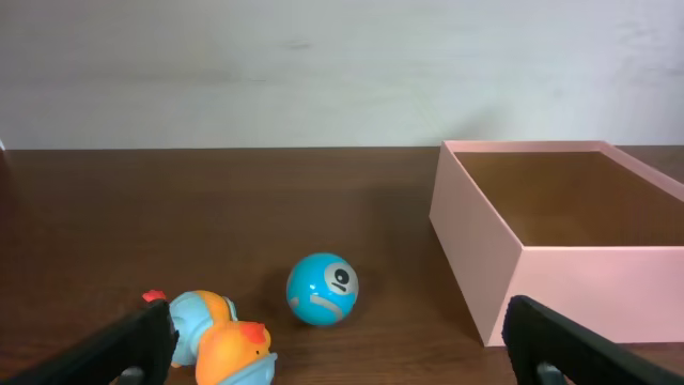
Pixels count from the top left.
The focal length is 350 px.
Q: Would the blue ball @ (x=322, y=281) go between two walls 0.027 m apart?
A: No
